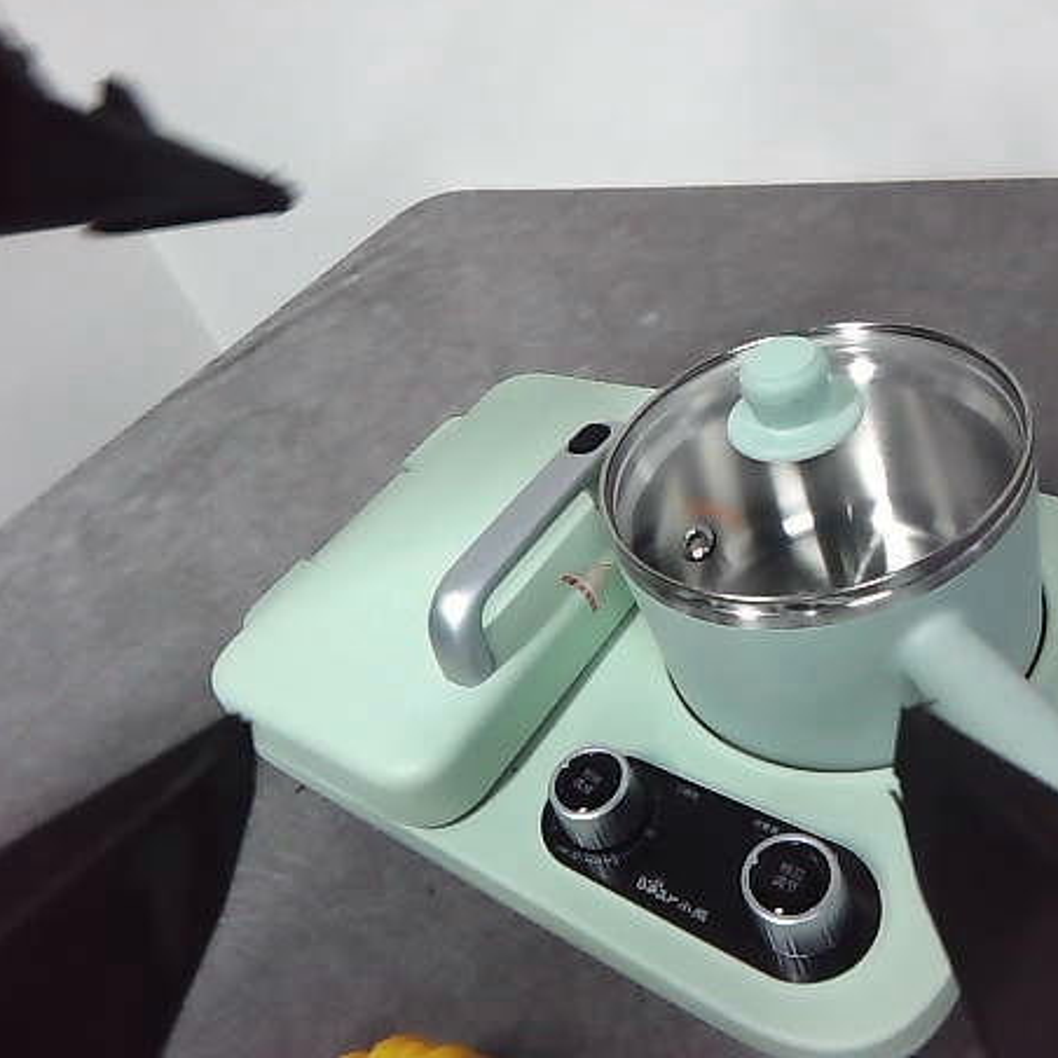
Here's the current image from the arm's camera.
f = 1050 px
object length the lid (inches):
6
